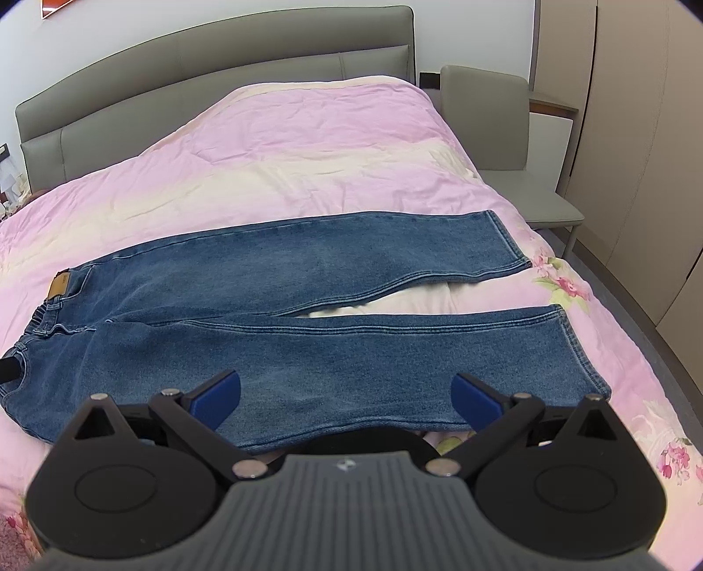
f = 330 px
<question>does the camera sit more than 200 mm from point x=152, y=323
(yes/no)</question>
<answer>Yes</answer>
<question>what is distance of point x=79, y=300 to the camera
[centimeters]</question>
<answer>It's 48.8 cm away.</answer>
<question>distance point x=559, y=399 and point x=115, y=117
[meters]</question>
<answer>Best guess: 1.705 m.</answer>
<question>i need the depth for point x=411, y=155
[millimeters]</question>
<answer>786 mm.</answer>
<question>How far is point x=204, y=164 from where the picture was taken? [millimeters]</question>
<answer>Somewhere near 859 mm.</answer>
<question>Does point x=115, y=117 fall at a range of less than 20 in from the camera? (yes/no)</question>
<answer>No</answer>
